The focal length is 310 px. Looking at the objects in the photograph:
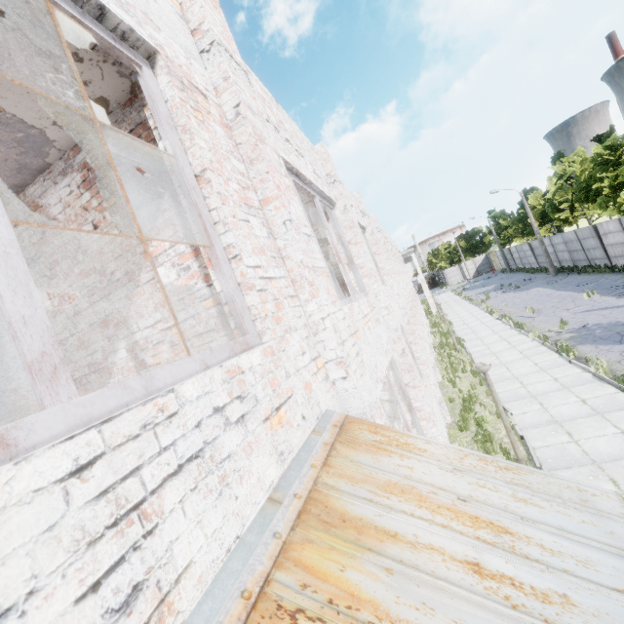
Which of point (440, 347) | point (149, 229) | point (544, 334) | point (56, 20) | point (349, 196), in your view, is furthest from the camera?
point (440, 347)

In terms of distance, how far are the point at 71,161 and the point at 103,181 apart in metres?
0.47

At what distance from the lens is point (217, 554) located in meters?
1.19

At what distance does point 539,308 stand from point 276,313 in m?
24.8

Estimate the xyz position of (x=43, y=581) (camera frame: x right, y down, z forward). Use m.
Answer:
(-0.64, 0.64, 0.75)

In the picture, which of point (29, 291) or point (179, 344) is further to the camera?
point (179, 344)

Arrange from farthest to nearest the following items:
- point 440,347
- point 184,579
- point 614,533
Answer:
1. point 440,347
2. point 614,533
3. point 184,579

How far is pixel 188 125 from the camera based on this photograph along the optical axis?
221 cm

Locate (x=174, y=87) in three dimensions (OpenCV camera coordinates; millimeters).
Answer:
(-980, -1597, 2217)

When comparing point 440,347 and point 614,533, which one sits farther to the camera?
point 440,347

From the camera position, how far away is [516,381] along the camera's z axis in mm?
12305

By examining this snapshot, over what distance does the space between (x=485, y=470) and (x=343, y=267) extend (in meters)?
4.31

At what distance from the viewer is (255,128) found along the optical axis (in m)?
2.92

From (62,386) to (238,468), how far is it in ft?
2.60

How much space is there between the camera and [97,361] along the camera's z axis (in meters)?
3.36

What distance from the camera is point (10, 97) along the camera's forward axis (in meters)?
2.42

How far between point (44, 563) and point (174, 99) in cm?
260

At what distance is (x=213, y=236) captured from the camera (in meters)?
2.18

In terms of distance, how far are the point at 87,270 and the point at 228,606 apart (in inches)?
131

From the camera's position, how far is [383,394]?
13.2 m

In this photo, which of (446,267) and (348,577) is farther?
(446,267)

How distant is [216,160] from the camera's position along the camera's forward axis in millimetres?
2404

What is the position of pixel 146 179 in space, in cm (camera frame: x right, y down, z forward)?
(-152, -121, 287)
